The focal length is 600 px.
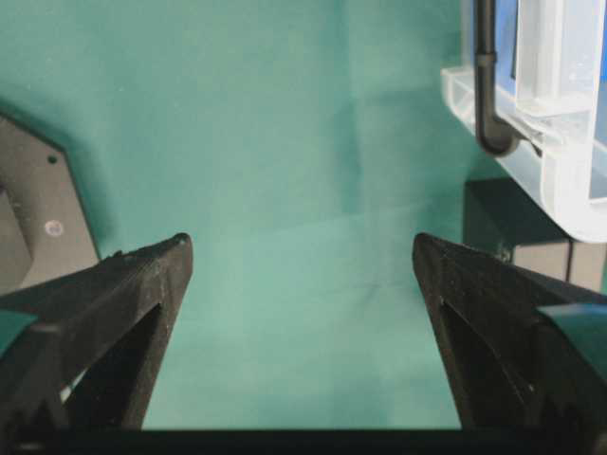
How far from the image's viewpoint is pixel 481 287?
0.12 m

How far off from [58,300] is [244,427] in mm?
424

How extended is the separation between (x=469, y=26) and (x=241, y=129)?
0.497ft

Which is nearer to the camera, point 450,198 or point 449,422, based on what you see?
point 450,198

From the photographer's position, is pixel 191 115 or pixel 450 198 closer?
pixel 191 115

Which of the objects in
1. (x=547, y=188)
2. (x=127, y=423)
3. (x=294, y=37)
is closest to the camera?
(x=127, y=423)

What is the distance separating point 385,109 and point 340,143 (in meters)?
0.04

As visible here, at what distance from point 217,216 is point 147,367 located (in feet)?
0.90

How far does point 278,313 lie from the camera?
1.470 ft

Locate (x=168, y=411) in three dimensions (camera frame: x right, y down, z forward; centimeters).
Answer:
(-10.1, 15.3, 48.8)

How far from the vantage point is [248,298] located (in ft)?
1.44

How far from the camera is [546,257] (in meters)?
0.34

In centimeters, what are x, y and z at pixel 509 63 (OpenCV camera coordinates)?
(10.8, -8.0, 30.2)

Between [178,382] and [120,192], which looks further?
[178,382]

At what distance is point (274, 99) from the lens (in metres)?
0.37

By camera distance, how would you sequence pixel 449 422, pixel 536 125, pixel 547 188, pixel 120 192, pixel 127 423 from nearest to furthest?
pixel 127 423
pixel 536 125
pixel 547 188
pixel 120 192
pixel 449 422

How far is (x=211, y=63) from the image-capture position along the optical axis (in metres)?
0.36

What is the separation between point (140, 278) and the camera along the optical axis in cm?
12.7

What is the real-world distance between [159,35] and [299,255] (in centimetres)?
17.3

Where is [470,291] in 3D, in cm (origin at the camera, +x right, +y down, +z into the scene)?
(3.6, 1.4, 12.2)

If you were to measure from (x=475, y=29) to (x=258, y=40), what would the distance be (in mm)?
133

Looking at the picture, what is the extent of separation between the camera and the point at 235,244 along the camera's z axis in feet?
1.37

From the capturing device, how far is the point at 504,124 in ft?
0.92
